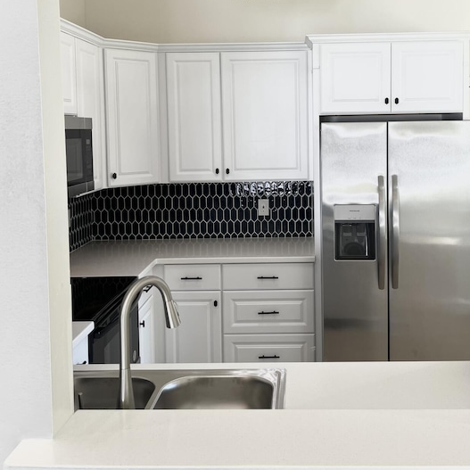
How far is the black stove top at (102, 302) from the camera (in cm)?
257.6
